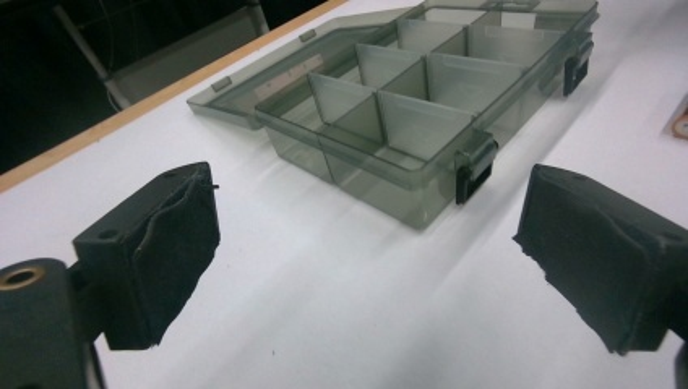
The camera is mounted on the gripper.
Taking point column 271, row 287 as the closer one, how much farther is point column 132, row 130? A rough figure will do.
7 inches.
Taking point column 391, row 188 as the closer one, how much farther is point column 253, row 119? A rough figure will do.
3 inches.
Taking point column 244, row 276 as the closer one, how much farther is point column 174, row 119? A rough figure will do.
6 inches.
